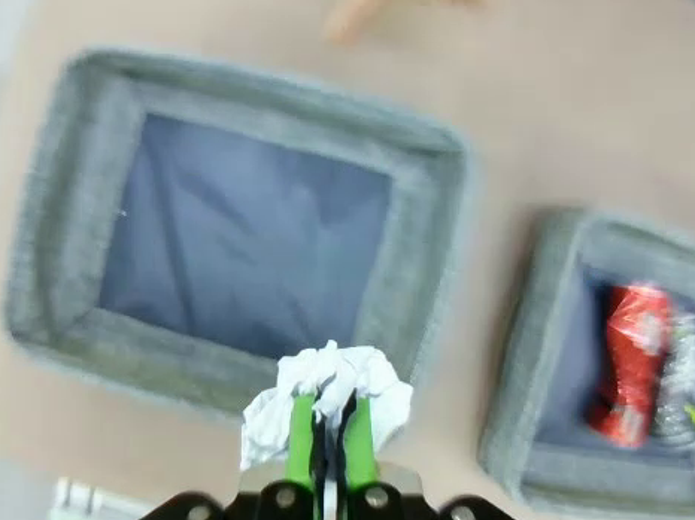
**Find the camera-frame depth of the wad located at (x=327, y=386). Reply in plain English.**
Around 5.7 inches.

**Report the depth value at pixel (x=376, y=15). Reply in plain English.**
Somewhere near 16.4 inches.

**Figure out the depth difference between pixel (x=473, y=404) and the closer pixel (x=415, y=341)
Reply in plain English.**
Just about 2.8 inches.

